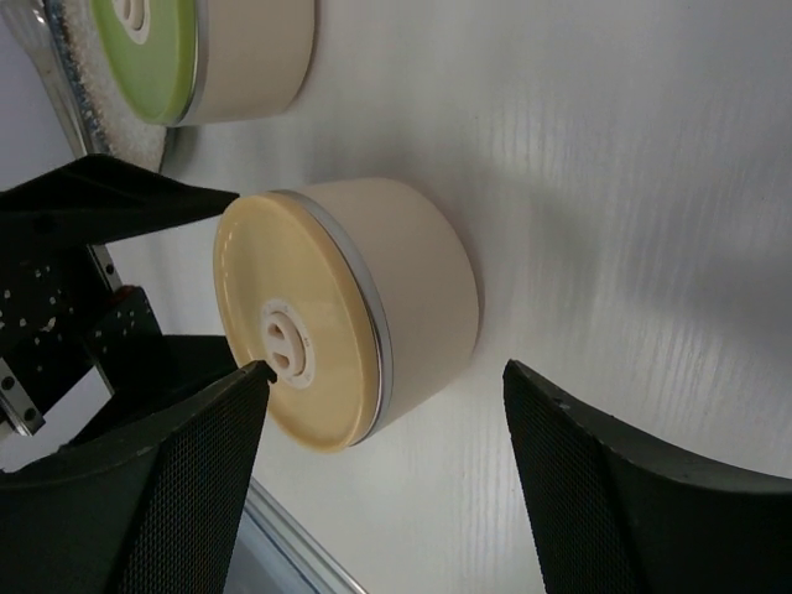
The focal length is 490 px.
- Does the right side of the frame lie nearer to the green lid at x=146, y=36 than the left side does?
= no
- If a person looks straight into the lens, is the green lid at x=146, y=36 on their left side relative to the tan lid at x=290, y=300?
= no
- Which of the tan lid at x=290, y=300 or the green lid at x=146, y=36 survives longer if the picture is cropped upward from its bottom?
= the green lid
